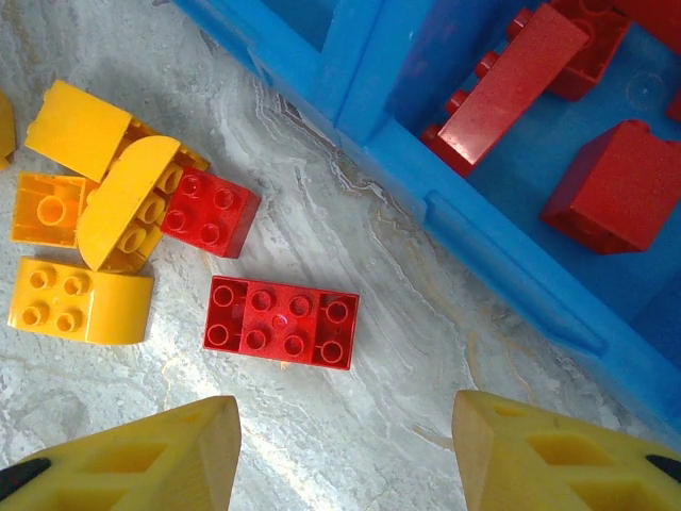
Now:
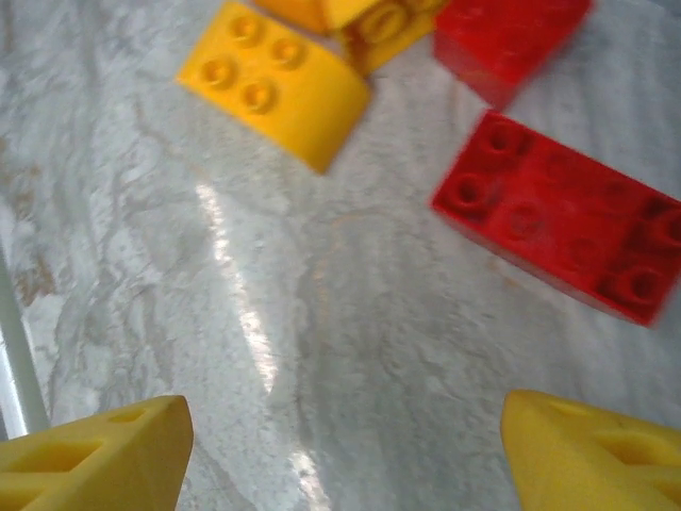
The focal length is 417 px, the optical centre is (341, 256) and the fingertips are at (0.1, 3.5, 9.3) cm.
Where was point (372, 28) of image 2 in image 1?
[127, 245]
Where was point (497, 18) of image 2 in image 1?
[195, 217]
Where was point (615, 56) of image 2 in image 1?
[288, 198]
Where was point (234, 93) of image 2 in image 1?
[52, 323]
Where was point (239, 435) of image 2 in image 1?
out of view
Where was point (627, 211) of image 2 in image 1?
[312, 308]
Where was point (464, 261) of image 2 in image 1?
[251, 362]
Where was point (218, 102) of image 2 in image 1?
[44, 333]
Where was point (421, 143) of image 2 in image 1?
[196, 295]
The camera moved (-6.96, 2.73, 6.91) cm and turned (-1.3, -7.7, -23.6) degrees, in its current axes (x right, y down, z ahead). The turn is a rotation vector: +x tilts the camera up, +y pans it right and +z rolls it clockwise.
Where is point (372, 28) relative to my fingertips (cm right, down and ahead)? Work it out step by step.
Match in image 1: (127, 245)
Lens distortion: small
With the camera's turn undone = (127, 245) rotated by (1.3, 7.7, 23.6) degrees = (214, 167)
Parallax in x = 214 - 372 = -158 px
Pixels from centre = 214 - 341 = -127 px
Depth = (focal length * move right - pixels from centre * move ahead) / parallax = (417 * (-6.96) - (-127) * 6.91) / (-158) = (-2902.32 - (-877.57)) / (-158) = -2024.75 / (-158) = 12.8 cm
Right of the camera = (x - centre x) * depth / focal length = (372 - 341) * 12.8 / 417 = 1.0 cm
Down from the camera = (y - centre y) * depth / focal length = (28 - 256) * 12.8 / 417 = -7.0 cm
From the fingertips = (right, down, depth) - fingertips = (1.0, -7.0, 12.8) - (0.1, 3.5, 9.3) = (0.9, -10.5, 3.5) cm
Between the fingers? no
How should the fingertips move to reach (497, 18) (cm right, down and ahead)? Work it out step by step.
Match in image 1: (195, 217)
Lens distortion: small
With the camera's turn undone = (195, 217) rotated by (1.3, 7.7, 23.6) degrees = (282, 167)
Parallax in x = 282 - 497 = -215 px
Pixels from centre = 282 - 341 = -59 px
Depth = (focal length * move right - pixels from centre * move ahead) / parallax = (417 * (-6.96) - (-59) * 6.91) / (-215) = (-2902.32 - (-407.69)) / (-215) = -2494.63 / (-215) = 11.6 cm
Right of the camera = (x - centre x) * depth / focal length = (497 - 341) * 11.6 / 417 = 4.3 cm
Down from the camera = (y - centre y) * depth / focal length = (18 - 256) * 11.6 / 417 = -6.6 cm
From the fingertips = (right, down, depth) - fingertips = (4.3, -6.6, 11.6) - (0.1, 3.5, 9.3) = (4.2, -10.1, 2.3) cm
Between the fingers? no
